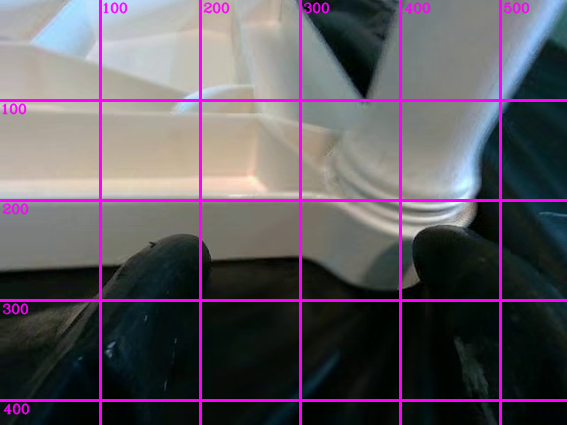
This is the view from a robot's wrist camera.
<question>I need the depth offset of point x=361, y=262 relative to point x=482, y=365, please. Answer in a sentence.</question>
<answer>Behind point x=482, y=365, at a greater camera distance, sits point x=361, y=262, by 5.7 centimetres.</answer>
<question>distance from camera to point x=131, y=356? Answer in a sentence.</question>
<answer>The distance from the camera to point x=131, y=356 comes out to 6.1 centimetres.</answer>
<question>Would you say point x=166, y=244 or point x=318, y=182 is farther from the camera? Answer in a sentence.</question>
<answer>Comparing point x=166, y=244 with point x=318, y=182, the object at greater depth is point x=318, y=182.</answer>
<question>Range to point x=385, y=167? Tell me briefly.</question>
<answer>From the lens, point x=385, y=167 is about 10.8 centimetres away.</answer>
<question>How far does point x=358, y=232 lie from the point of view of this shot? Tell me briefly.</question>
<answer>Point x=358, y=232 lies at roughly 12.0 centimetres from the camera.</answer>
